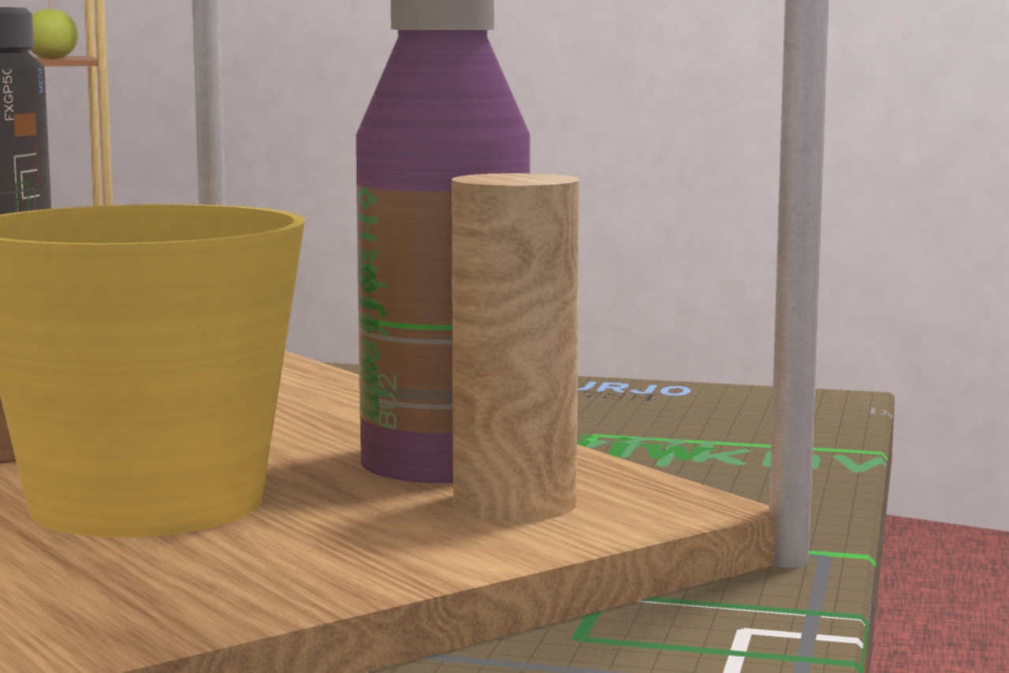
The depth of the cylinder near <515, 344> is 44cm.
The image puts the cup near <143, 361> at a depth of 42cm.
The z-distance from the camera to the spot at <203, 16> is 70cm.
The distance between the lens and the bottle near <407, 223> is 48cm.
The distance of the bottle near <407, 223> from the cylinder near <515, 344> is about 6cm.
The estimated distance from the spot at <304, 286> to the spot at <173, 598> is 282cm.
